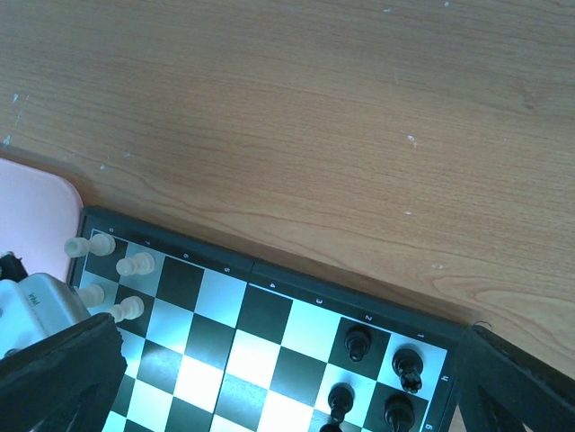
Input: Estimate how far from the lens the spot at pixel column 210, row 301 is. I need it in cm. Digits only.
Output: 24.1
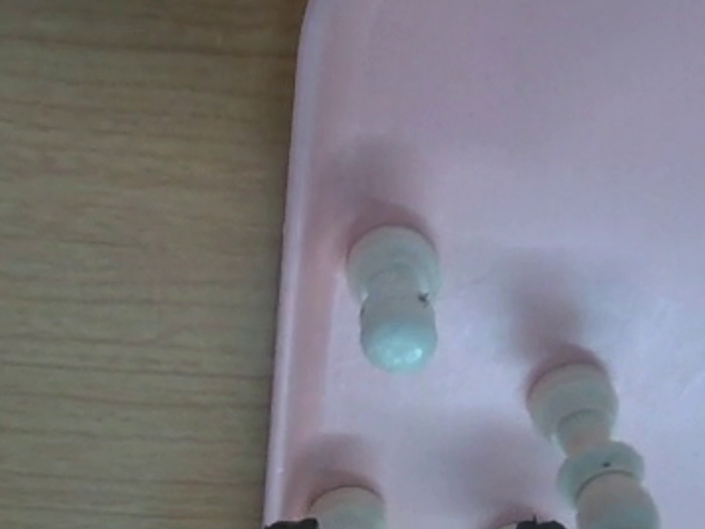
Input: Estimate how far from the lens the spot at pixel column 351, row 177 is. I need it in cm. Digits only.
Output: 12.8
